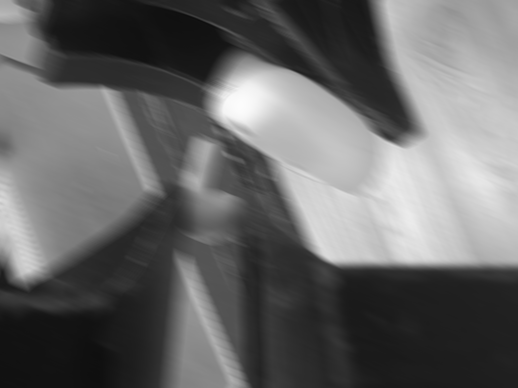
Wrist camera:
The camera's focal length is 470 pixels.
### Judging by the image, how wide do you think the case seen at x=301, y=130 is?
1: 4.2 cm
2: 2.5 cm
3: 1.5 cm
2

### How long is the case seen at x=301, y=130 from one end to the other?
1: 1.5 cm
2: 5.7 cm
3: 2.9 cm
2

